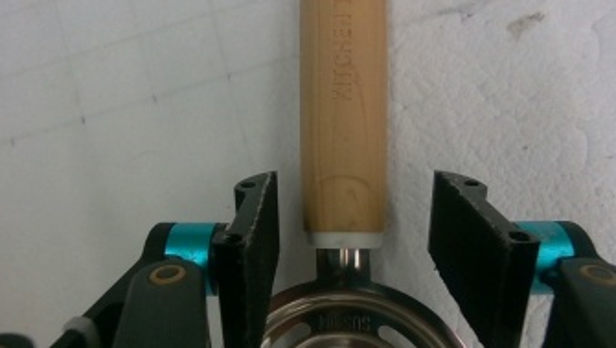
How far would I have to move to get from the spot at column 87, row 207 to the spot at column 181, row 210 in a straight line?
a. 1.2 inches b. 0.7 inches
a
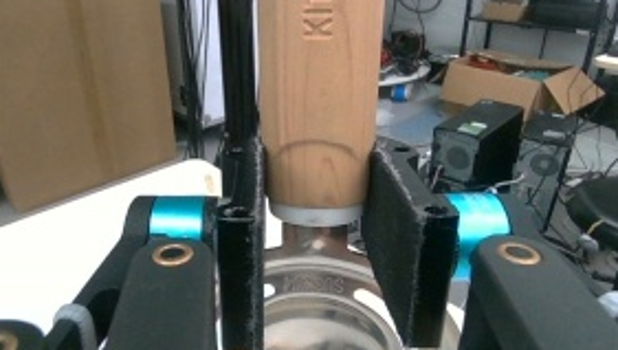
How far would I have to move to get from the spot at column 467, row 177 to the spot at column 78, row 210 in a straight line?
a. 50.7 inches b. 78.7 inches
a
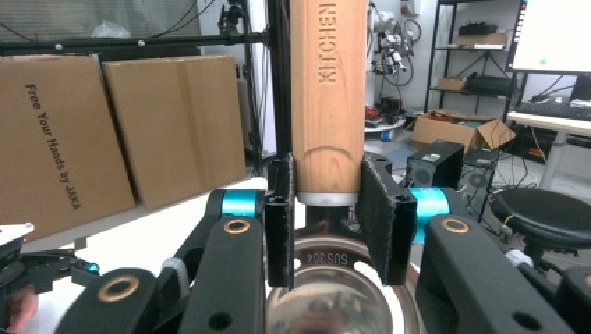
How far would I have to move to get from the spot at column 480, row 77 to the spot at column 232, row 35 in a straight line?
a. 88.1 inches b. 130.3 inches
a
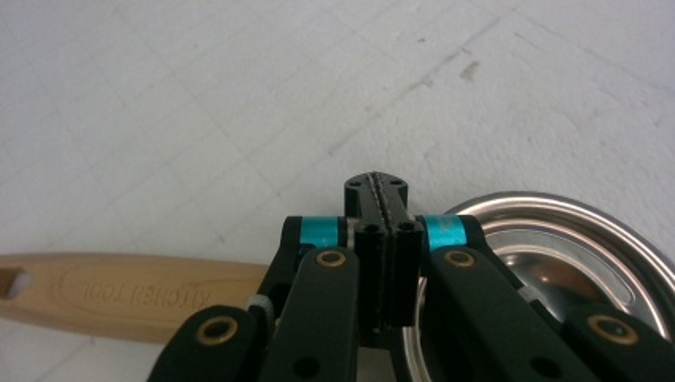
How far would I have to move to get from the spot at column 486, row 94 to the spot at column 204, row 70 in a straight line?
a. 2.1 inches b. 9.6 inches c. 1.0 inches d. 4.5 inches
d
